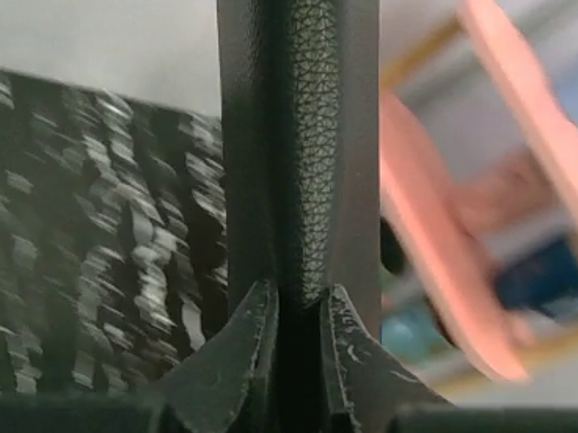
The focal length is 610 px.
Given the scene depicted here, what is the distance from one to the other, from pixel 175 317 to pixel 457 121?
1.726ft

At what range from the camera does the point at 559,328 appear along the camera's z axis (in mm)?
661

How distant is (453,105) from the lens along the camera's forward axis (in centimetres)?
91.5

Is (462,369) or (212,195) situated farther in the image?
(212,195)

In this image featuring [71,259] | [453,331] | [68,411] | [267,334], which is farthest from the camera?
[453,331]

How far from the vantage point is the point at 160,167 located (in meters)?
0.714

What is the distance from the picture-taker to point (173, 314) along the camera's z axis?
62.7cm

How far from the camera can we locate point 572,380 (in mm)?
779

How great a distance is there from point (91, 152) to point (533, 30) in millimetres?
612

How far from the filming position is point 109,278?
1.948 feet

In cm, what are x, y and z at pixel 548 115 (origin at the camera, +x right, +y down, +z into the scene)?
(26.6, -10.4, 61.7)

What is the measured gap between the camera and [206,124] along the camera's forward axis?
2.667 feet

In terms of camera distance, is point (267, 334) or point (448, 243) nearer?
point (267, 334)

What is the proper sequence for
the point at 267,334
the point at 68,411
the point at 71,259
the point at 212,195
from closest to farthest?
the point at 68,411 < the point at 267,334 < the point at 71,259 < the point at 212,195

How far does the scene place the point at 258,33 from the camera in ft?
0.419

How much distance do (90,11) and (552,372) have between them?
70.3cm

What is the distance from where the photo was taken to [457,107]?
911 mm

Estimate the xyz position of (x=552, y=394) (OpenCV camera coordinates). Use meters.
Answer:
(0.347, 0.235, 0.794)

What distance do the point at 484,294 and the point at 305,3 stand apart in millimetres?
636

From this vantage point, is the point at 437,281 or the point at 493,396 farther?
the point at 493,396

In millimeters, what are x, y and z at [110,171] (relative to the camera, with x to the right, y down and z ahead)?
(-190, -48, 659)

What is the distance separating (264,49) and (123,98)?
634 mm

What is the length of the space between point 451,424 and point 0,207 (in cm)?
57.4
